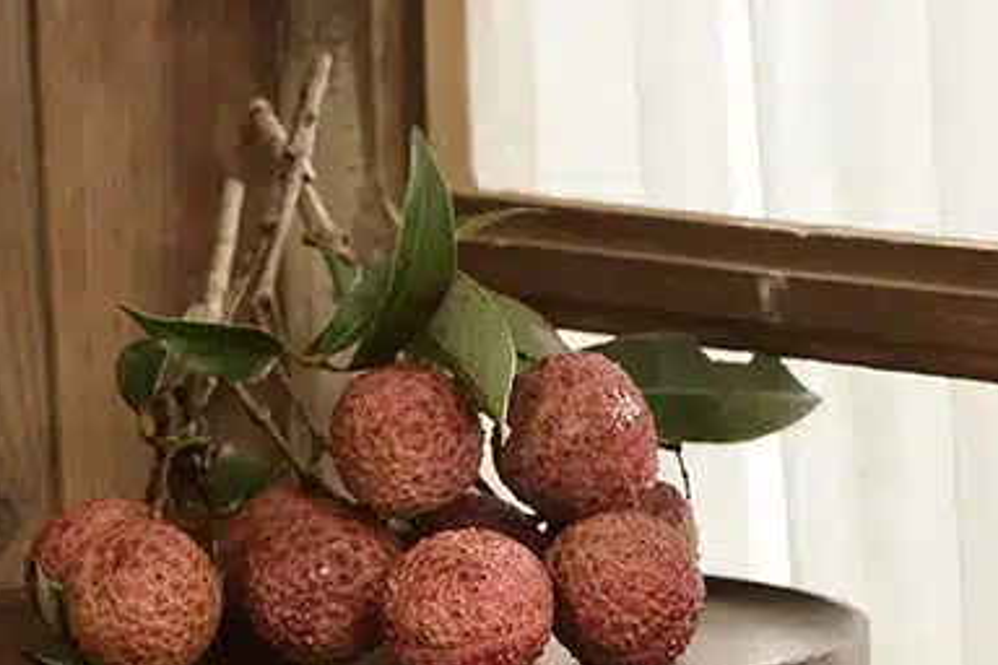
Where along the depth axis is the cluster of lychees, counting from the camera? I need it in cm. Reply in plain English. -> The camera is 124 cm from the cluster of lychees.
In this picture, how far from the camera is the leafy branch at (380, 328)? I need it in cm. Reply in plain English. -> 124 cm.
